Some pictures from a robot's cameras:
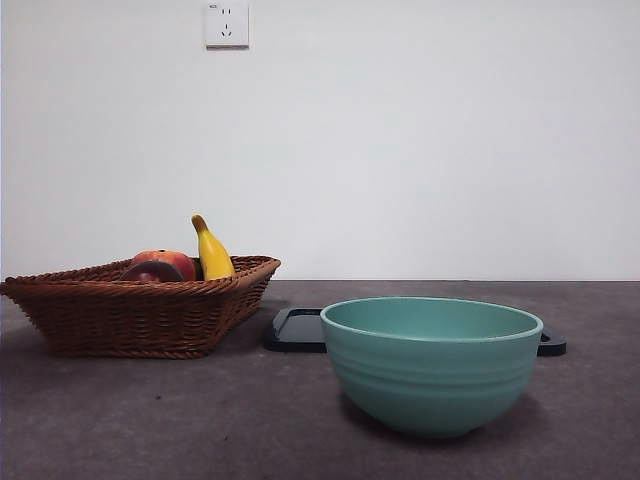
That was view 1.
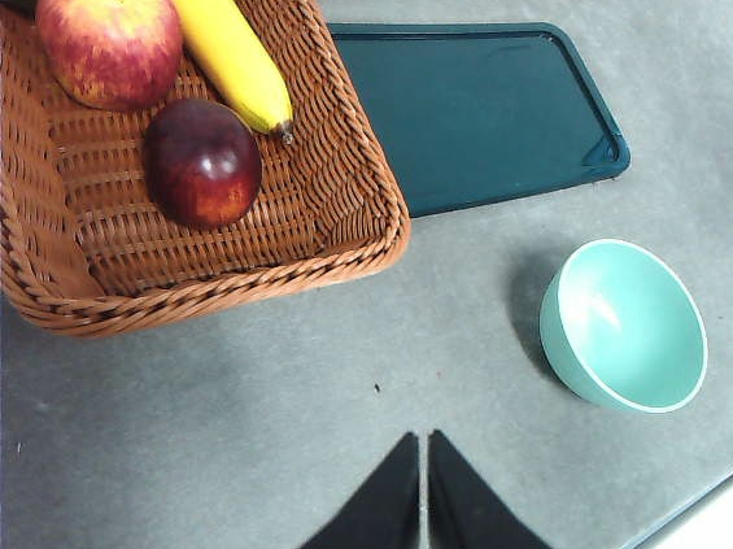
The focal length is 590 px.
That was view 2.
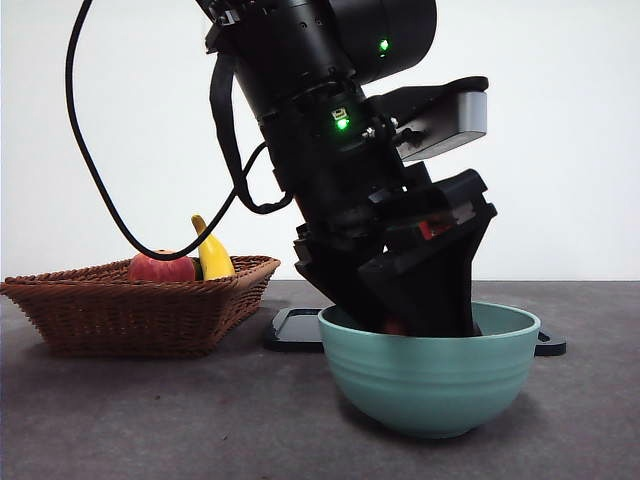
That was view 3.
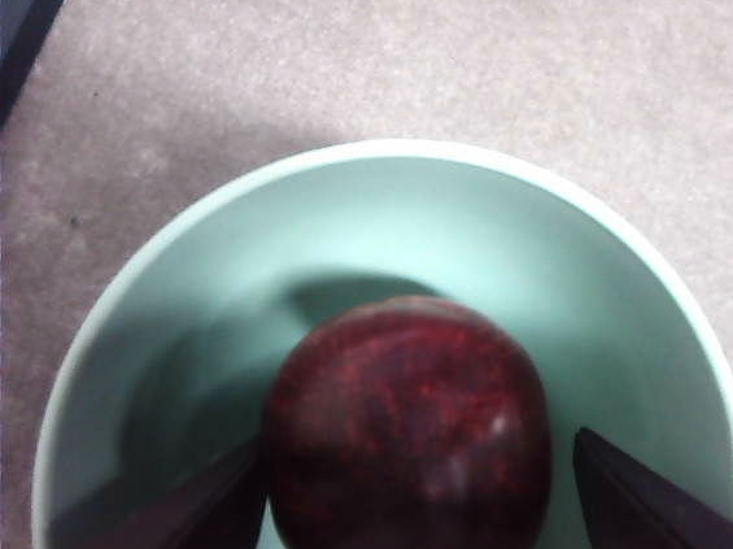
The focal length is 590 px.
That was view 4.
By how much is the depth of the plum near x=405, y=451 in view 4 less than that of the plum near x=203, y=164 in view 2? 19.8 cm
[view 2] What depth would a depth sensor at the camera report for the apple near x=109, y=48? about 29.5 cm
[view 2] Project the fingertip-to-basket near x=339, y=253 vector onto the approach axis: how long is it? about 19.7 cm
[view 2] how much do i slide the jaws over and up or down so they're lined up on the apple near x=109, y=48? left: 15.8 cm, up: 8.9 cm
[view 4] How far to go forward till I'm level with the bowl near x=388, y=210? about 2.7 cm
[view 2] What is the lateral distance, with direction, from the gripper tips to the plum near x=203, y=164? left: 11.1 cm
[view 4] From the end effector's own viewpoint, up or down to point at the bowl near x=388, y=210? up
